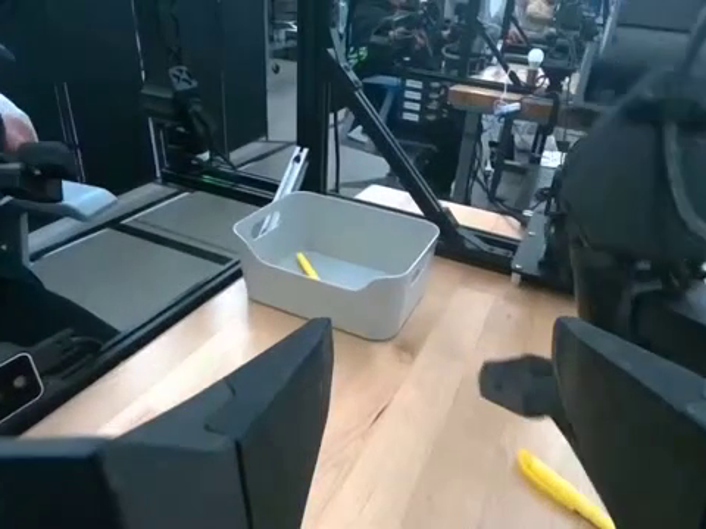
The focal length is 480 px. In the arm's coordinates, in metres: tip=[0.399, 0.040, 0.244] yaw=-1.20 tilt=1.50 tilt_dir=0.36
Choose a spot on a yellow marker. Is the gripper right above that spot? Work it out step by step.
Yellow marker: pixel (543, 476)
Spot straight below the gripper: below the picture
Error right in the picture ≈ 0.147 m
Error up in the picture ≈ 0.178 m
Picture right, in the arm's axes = (cos(yaw), sin(yaw)) = (cos(-1.20), sin(-1.20)) = (0.362, -0.932)
Picture up, in the arm's axes = (-sin(yaw), cos(yaw)) = (0.932, 0.362)
Move = error right × picture right + error up × picture up = 0.147 × (0.362, -0.932) + 0.178 × (0.932, 0.362) = (0.219, -0.073) m
New position = tip + move = (0.399, 0.040) + (0.219, -0.073) = (0.618, -0.033) m
Distance to move = √(0.219² + (-0.073)²) = 0.231 m
Lined up (within 0.02 m)? 0.231 ≥ 0.02, so no
